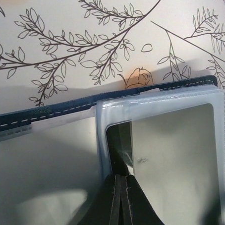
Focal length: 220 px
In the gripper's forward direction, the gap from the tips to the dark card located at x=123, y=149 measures 5 mm.
